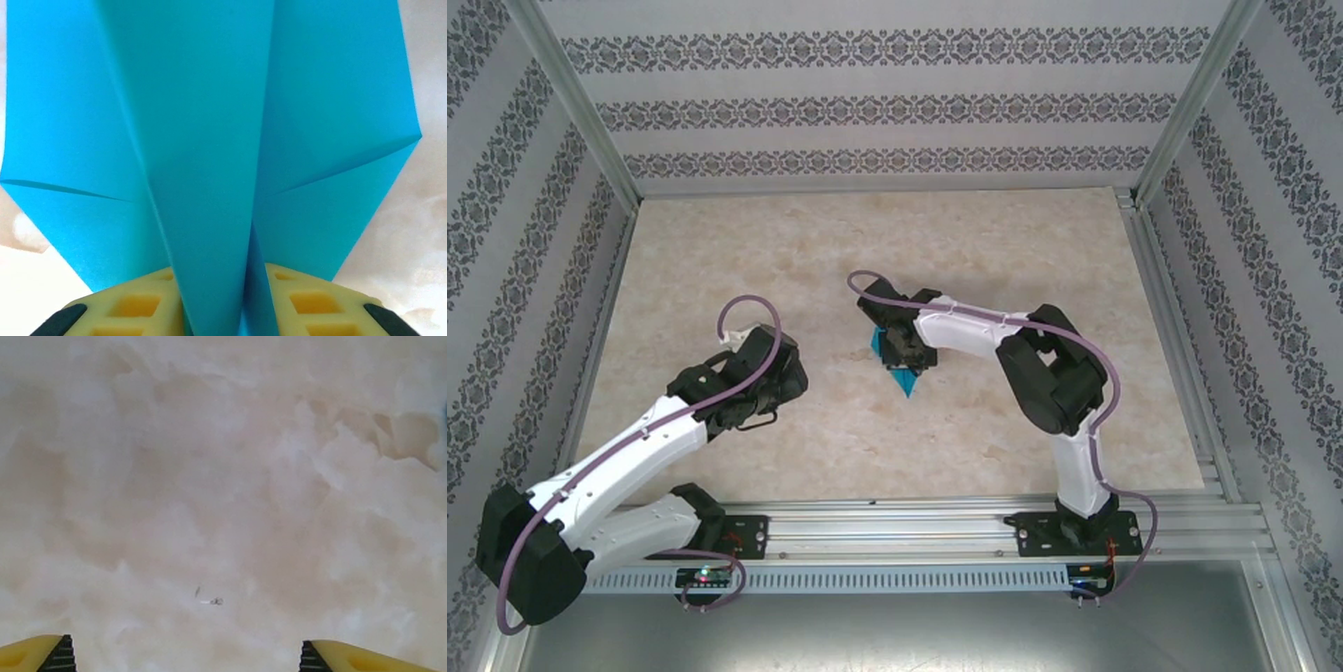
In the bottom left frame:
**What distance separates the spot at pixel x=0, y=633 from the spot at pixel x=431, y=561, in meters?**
0.206

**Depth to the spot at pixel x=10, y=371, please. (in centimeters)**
18.7

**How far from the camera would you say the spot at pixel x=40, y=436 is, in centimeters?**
19.1

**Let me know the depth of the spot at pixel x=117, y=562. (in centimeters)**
20.1

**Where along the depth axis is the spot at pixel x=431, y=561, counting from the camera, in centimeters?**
25.9

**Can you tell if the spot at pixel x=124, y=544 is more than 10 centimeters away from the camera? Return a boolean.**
True

